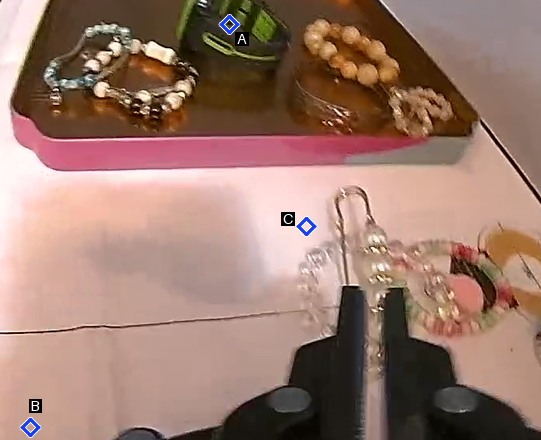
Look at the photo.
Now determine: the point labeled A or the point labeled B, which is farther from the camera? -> The point labeled A
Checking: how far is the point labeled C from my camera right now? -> 206 millimetres
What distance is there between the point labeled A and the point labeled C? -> 133 millimetres
